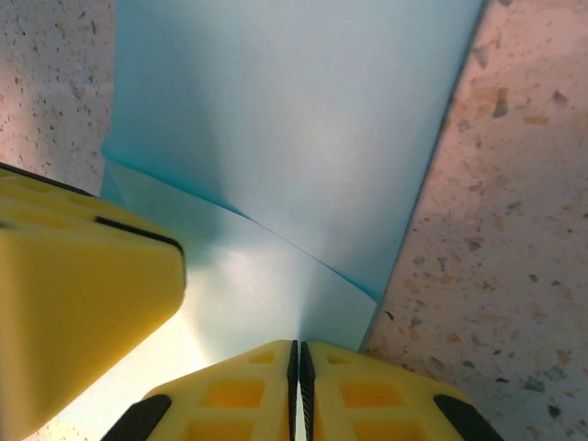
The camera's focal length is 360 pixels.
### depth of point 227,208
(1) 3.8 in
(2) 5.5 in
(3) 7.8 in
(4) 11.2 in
1

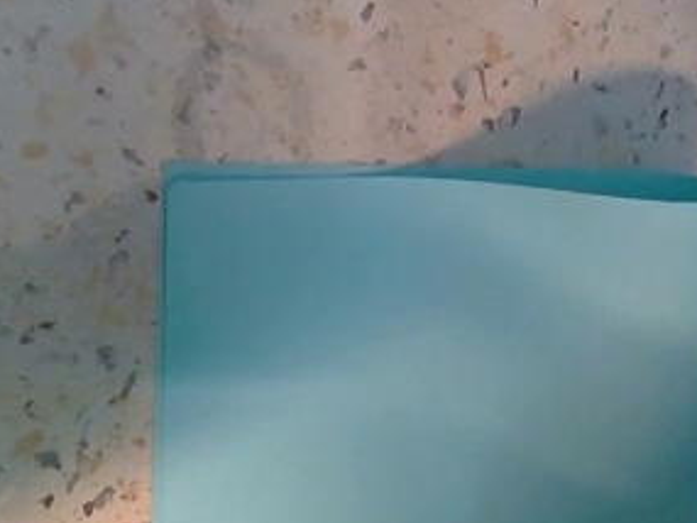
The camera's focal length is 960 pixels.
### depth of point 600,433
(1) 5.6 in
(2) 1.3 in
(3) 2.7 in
1

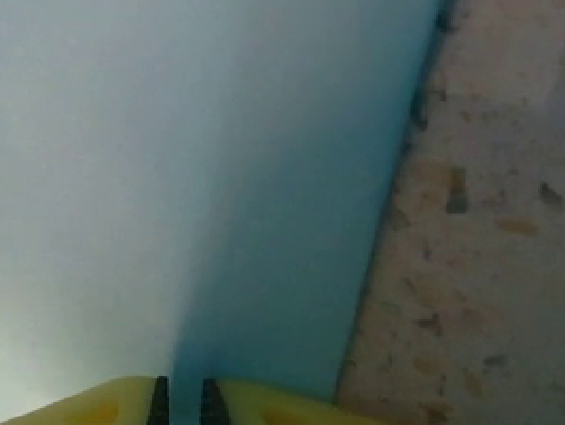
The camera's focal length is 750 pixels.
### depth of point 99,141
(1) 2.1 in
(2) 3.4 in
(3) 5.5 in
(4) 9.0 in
2

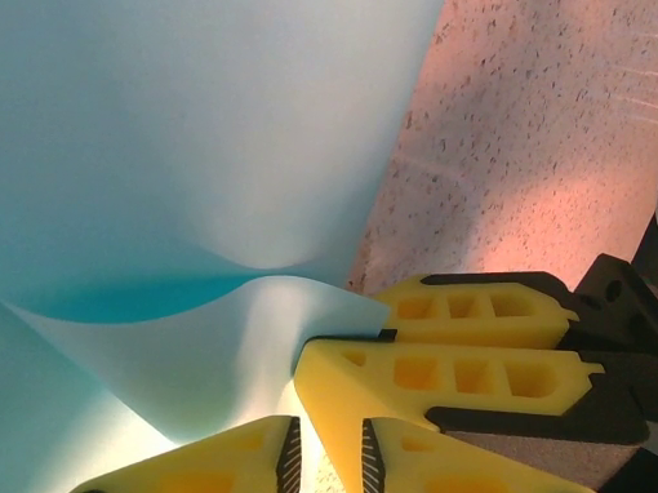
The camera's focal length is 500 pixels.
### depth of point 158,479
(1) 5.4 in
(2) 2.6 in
2

